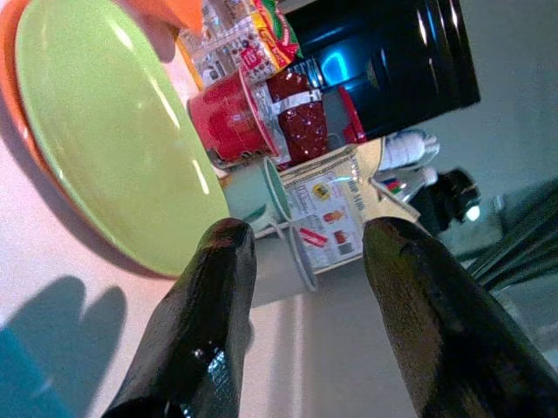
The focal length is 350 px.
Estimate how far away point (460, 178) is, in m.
1.039
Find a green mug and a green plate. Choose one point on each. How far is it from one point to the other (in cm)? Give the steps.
Green mug: pixel (255, 192), depth ≈ 38.5 cm
Green plate: pixel (115, 132), depth ≈ 24.9 cm
Difference across the image ≈ 9.7 cm
Depth difference = 38.5 - 24.9 = 13.6 cm
Straight-line distance = √(difference across the image² + depth difference²) = √(9.7² + 13.6²) = 16.7 cm
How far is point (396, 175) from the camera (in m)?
0.575
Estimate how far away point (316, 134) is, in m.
0.540
